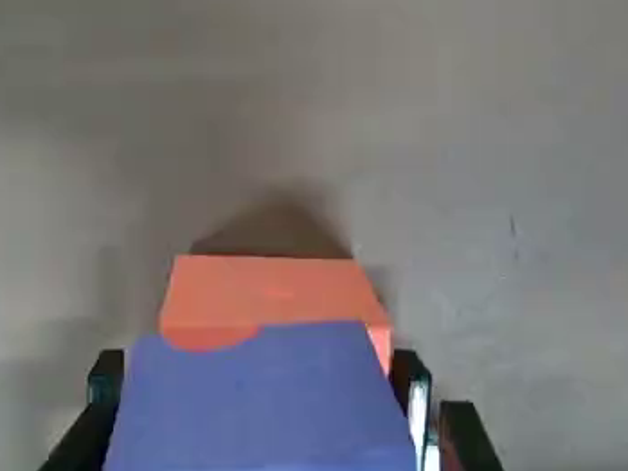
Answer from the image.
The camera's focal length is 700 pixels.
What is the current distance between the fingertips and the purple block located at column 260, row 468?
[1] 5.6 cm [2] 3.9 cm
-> [2] 3.9 cm
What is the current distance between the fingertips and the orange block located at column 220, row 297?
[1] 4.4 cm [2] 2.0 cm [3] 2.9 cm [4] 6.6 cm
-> [1] 4.4 cm
